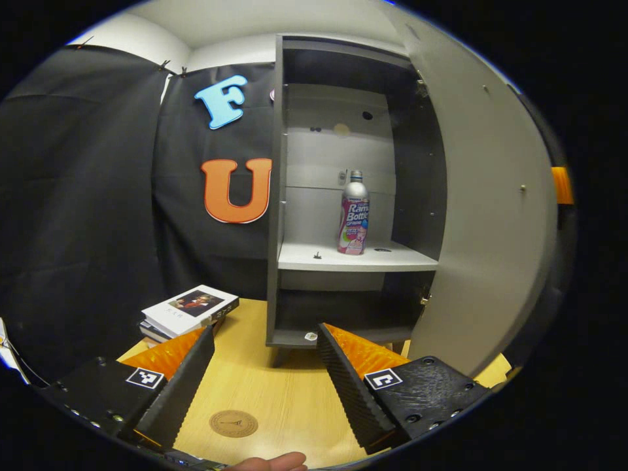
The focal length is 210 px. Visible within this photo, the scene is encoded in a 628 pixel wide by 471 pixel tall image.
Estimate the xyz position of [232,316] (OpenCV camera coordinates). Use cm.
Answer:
(-26.3, 31.5, 61.5)

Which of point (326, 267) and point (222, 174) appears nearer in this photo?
point (326, 267)

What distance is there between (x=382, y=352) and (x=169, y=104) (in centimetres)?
119.3

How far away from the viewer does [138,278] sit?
60.9 cm

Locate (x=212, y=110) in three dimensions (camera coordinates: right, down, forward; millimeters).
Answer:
(-414, -647, 695)

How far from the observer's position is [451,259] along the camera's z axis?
1.096 feet

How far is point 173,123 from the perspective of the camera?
25.98 inches

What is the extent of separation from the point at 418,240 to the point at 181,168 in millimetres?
896

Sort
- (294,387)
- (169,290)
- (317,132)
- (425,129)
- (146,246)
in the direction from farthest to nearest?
(169,290) → (146,246) → (317,132) → (425,129) → (294,387)

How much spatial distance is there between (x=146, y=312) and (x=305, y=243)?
46.5 centimetres

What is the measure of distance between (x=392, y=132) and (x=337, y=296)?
2.011 ft

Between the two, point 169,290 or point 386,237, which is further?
point 169,290

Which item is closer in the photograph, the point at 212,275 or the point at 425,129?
the point at 425,129

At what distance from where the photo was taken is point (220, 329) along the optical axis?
1.738 feet

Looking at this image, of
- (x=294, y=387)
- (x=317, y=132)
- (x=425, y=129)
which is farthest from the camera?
(x=317, y=132)

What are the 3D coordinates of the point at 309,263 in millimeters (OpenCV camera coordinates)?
(-6, 54, 346)

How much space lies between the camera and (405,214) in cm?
55.0

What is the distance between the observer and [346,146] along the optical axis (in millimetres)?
573

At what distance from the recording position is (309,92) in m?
0.540

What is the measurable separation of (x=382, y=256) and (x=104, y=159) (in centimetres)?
93.3

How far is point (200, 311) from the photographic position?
0.449m

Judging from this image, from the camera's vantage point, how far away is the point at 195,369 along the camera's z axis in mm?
81

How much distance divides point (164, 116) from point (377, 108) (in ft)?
2.998
